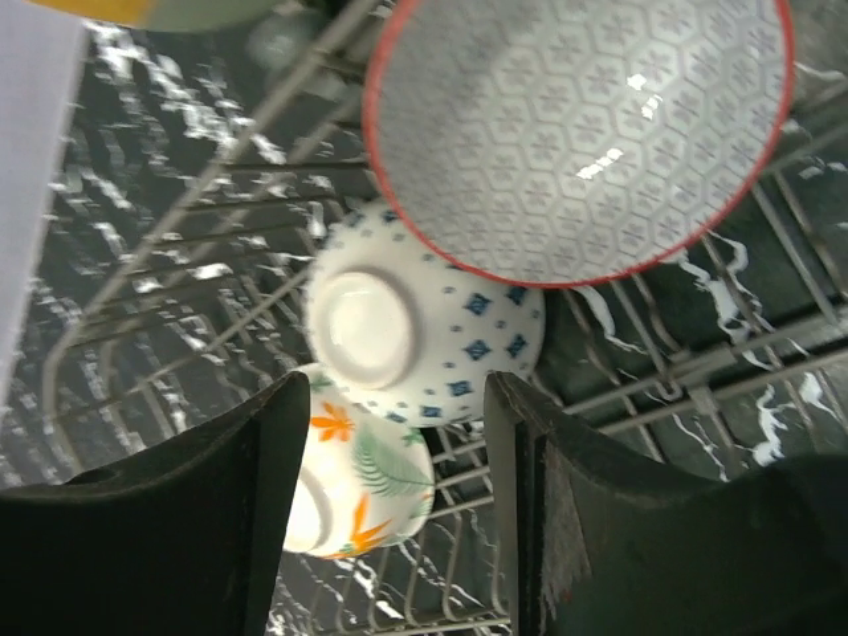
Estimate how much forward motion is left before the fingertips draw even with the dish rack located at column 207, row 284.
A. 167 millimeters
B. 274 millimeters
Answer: A.
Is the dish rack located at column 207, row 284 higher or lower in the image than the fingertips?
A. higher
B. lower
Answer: A.
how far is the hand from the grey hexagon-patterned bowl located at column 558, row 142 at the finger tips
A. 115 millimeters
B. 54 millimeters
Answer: A.
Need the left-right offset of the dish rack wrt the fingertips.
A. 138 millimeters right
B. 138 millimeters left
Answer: B.
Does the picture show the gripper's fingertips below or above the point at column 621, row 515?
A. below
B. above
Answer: B.
